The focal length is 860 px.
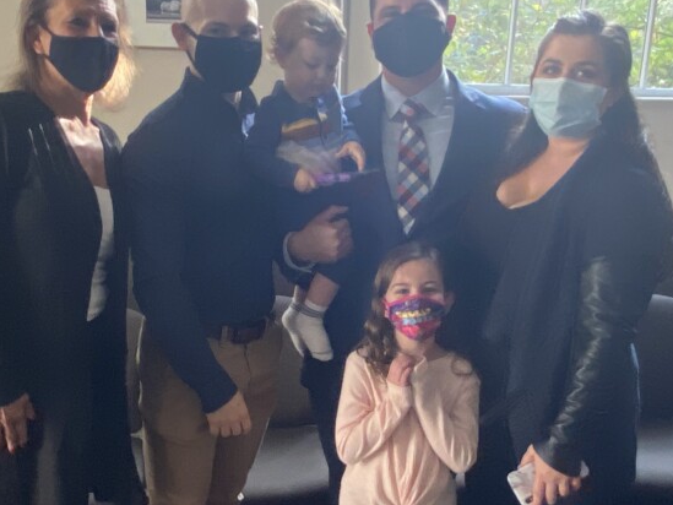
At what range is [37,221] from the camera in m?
1.56

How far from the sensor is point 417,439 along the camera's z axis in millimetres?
1767

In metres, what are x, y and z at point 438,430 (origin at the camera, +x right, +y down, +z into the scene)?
(0.21, 0.36, 1.74)

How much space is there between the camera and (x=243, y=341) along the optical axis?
6.07ft

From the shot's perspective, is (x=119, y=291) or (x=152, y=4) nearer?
(x=119, y=291)

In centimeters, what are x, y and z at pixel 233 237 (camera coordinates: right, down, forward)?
(-21, -3, 177)

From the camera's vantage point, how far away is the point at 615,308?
1.58 meters

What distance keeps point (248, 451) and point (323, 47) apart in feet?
2.97

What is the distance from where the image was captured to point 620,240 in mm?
1580

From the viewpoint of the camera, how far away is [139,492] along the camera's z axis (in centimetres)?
185

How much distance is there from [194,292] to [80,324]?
0.80 feet

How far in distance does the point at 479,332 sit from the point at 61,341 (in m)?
0.84

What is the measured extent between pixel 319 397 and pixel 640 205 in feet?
2.64

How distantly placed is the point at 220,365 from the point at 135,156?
450 mm

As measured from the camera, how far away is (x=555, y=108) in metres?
1.69

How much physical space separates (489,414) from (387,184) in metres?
0.52

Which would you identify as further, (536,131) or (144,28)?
(144,28)

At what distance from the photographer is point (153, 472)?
1.86 metres

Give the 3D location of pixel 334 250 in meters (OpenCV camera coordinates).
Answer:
(-0.01, 0.00, 1.76)

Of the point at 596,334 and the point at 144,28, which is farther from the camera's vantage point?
the point at 144,28

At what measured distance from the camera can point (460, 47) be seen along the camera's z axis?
3.61 metres
